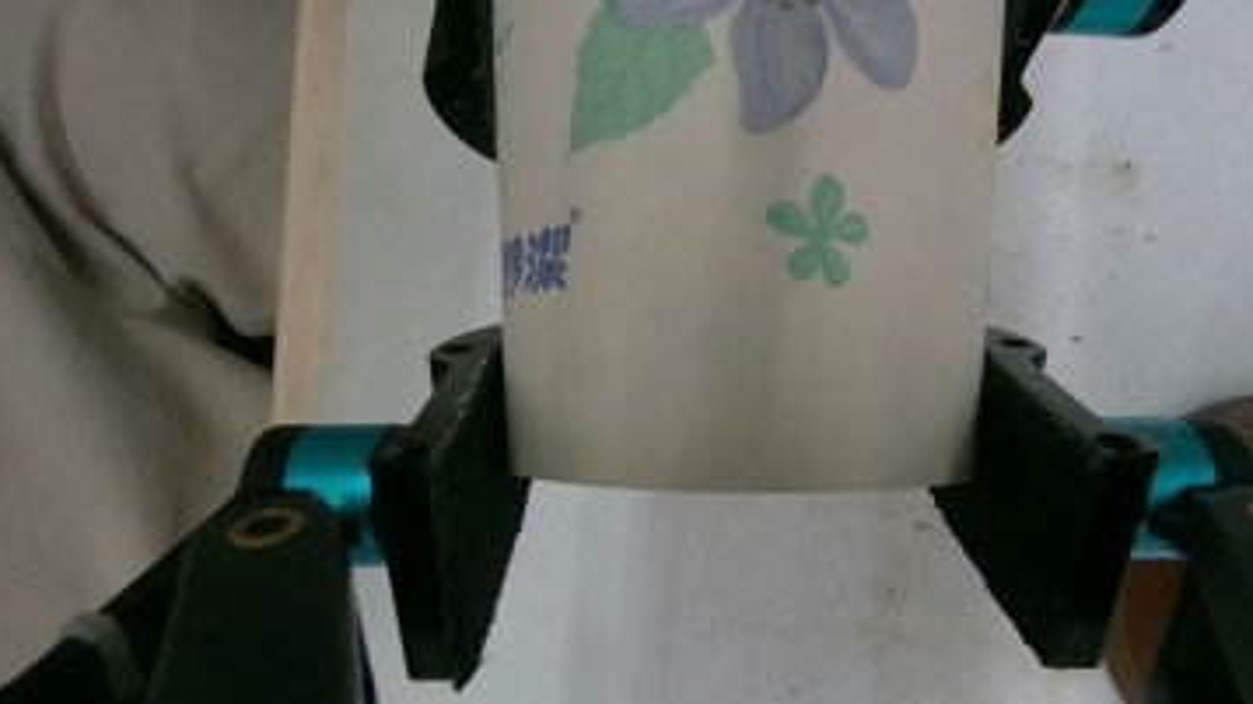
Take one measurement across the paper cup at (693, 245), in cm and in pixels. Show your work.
Real size: about 4.6 cm
Opposite edges: (505, 245), (988, 245)
Apparent size = 988 - 505 = 483 px
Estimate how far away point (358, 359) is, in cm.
18.8
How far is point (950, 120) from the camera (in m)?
0.07
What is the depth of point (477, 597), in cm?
7.9
